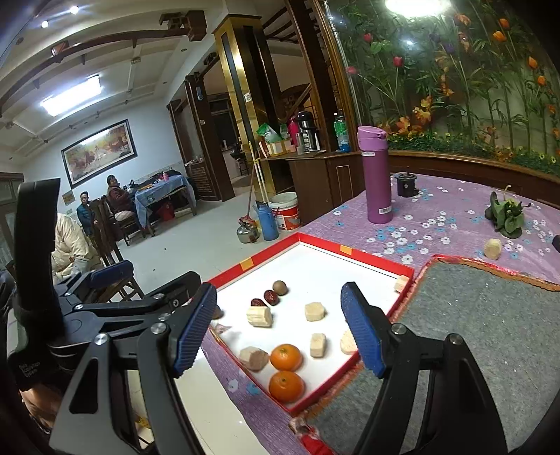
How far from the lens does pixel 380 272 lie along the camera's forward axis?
1.058 feet

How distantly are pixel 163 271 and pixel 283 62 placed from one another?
420.8cm

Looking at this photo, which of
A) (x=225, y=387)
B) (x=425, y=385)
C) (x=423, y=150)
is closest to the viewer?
(x=425, y=385)

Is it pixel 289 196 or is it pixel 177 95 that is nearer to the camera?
pixel 289 196

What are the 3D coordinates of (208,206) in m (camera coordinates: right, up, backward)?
(-1.258, 0.457, -3.821)

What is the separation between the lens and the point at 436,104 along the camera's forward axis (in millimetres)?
892

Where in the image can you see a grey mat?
(490,333)

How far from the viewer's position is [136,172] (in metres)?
3.939

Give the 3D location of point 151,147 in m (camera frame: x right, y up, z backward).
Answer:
(-2.857, 1.892, -4.038)

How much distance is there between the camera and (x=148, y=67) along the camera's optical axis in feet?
8.050

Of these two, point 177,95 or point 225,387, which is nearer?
point 225,387

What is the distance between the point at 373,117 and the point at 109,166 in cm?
492.8

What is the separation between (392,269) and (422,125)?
4.289 ft

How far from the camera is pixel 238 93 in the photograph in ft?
6.614

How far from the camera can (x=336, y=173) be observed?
62.96 inches

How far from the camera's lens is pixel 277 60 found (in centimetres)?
326.2

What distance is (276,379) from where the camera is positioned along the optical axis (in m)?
0.172

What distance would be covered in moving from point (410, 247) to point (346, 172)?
134.2cm
